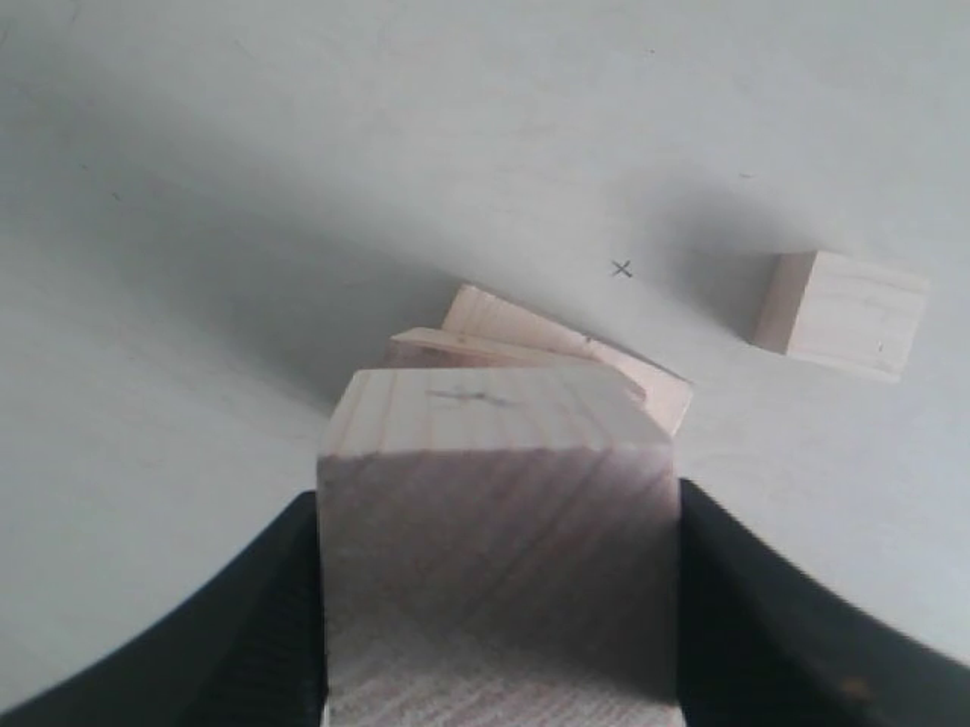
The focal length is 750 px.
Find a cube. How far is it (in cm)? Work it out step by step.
Location: (837, 311)
Edges: (828, 366), (855, 259)
Span in pixels = √((855 − 828)² + (366 − 259)²) = 110 px
Real span ≈ 3.9 cm
Distance from the camera = focal length × real span ÷ span in pixels = 750 × 3.9 ÷ 110 = 26.6 cm
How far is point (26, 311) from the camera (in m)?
0.32
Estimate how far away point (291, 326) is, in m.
0.31
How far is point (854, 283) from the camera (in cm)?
26.3
